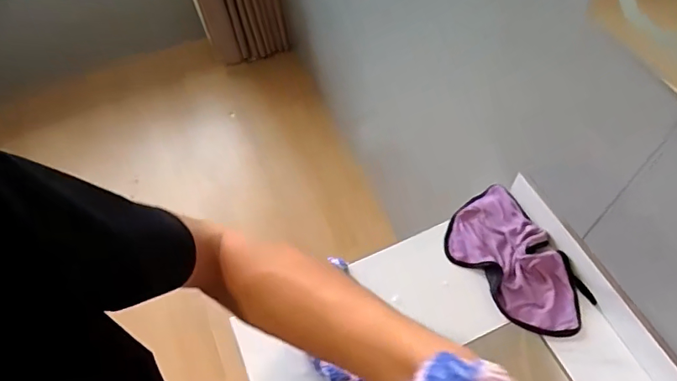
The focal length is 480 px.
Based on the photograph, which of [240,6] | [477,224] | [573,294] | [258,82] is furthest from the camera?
[240,6]

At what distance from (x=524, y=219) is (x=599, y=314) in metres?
0.168

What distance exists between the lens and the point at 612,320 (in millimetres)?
656

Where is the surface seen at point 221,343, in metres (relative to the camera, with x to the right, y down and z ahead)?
(-0.339, 0.443, 1.398)

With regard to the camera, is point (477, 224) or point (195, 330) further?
point (195, 330)

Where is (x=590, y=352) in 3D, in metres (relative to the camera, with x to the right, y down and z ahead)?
(0.340, 0.220, 0.655)

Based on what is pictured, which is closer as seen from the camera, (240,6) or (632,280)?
(632,280)

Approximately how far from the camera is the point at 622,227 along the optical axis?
59.1 cm

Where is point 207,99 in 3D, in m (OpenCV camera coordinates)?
(-0.626, -0.434, 2.306)

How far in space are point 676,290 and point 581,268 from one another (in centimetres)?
12.7

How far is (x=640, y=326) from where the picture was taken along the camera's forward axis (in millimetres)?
629

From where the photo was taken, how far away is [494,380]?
0.448 ft

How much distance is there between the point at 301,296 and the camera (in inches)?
13.52

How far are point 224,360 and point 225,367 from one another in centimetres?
2.1

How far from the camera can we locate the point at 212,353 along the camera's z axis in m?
1.406

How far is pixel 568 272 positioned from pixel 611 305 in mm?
68

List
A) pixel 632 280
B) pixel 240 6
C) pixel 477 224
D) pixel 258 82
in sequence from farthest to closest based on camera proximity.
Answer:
1. pixel 240 6
2. pixel 258 82
3. pixel 477 224
4. pixel 632 280

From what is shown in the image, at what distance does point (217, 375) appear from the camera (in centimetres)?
142.1

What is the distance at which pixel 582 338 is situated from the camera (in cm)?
66.7

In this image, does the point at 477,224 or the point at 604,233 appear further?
the point at 477,224

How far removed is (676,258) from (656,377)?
16.3cm

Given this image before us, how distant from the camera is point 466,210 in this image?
775 mm

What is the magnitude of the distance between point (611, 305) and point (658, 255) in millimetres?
117
